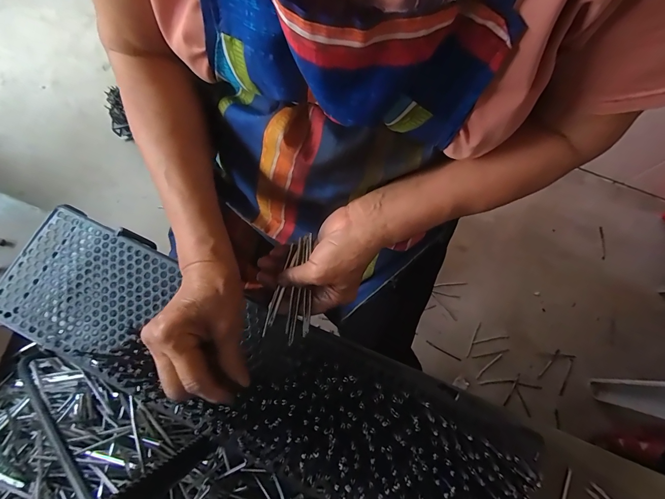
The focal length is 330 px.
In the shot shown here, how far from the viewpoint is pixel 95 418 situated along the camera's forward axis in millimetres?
398

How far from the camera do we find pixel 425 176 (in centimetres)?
31.3

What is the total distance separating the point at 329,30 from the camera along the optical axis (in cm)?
15.9

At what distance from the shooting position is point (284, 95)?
243 mm

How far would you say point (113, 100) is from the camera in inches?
40.03

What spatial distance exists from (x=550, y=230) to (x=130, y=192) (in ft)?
4.253

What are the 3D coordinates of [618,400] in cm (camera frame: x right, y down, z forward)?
(70.6, 37.2, 82.2)

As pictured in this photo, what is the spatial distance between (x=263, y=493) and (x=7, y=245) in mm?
487

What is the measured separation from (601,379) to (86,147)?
65.35 inches

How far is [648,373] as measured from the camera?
2.943 feet

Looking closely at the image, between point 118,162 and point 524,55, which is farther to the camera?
point 118,162

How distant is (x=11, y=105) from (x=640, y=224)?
2095 millimetres

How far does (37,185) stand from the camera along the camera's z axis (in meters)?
1.042

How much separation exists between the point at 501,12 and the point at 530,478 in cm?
35.5

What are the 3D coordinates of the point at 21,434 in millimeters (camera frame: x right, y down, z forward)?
(-362, 214, 387)

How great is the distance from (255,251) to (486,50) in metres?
0.385

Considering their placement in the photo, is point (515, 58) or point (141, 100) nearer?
point (515, 58)

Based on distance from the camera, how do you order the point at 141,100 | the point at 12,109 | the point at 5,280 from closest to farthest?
the point at 141,100, the point at 5,280, the point at 12,109

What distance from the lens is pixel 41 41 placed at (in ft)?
3.989

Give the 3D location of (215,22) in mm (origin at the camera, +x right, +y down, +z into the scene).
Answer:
(-76, -147, 216)

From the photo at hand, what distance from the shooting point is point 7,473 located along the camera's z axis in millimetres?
362

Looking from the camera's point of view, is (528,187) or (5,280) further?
(5,280)

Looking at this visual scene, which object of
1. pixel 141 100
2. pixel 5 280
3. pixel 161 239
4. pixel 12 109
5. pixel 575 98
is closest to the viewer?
pixel 575 98
